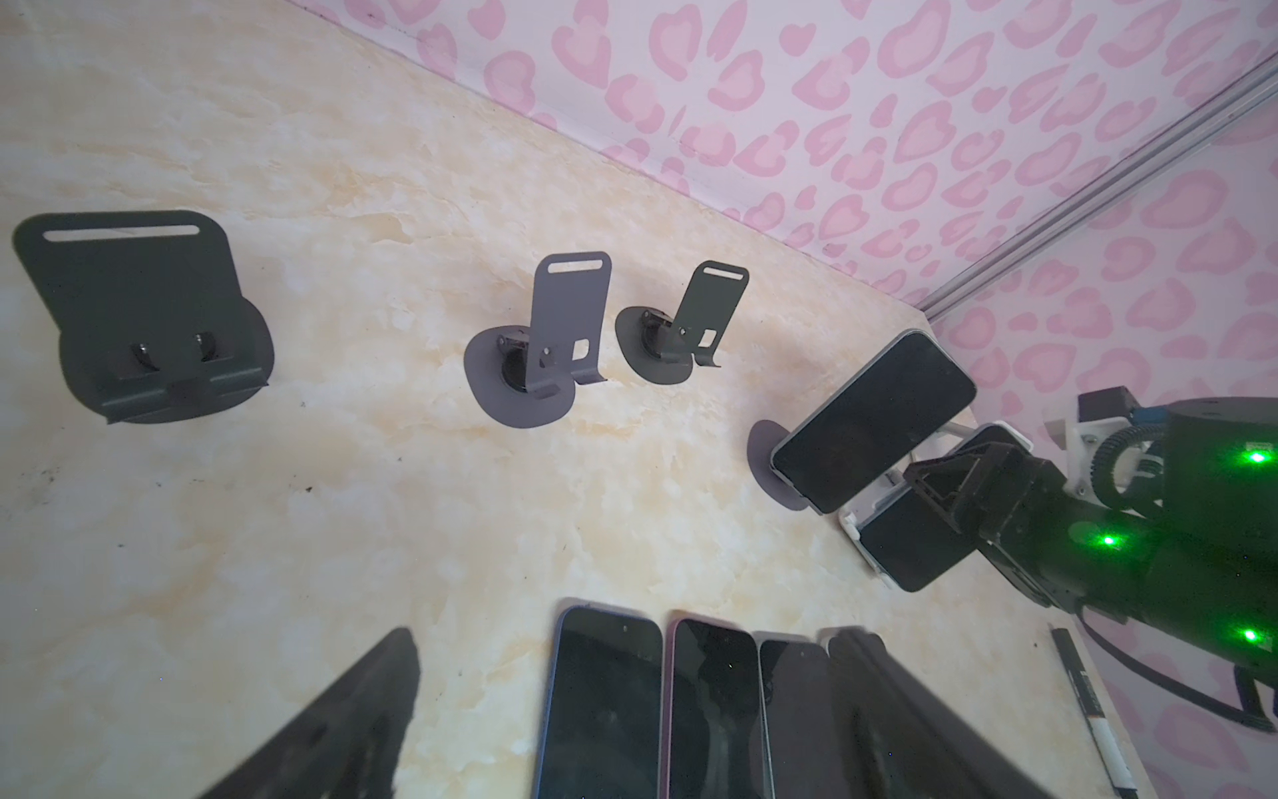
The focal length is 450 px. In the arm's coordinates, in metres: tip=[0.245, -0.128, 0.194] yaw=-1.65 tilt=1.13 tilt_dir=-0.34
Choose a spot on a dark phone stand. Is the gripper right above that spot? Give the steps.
Dark phone stand: pixel (530, 381)
Spot straight below the gripper: (442, 699)
Offset right in the image ≈ 0.010 m
Offset up in the image ≈ 0.158 m
Image right, in the arm's axes = (cos(yaw), sin(yaw)) = (cos(-1.65), sin(-1.65)) = (-0.079, -0.997)
Image up, in the arm's axes = (-sin(yaw), cos(yaw)) = (0.997, -0.079)
Move = offset right × image right + offset up × image up = 0.010 × (-0.079, -0.997) + 0.158 × (0.997, -0.079) = (0.157, -0.022) m
Goal = tip + move = (0.245, -0.128) + (0.157, -0.022) = (0.402, -0.150) m
Length of the move = √(0.157² + (-0.022)²) = 0.159 m
Lined up (within 0.02 m)? 0.159 ≥ 0.02, so no
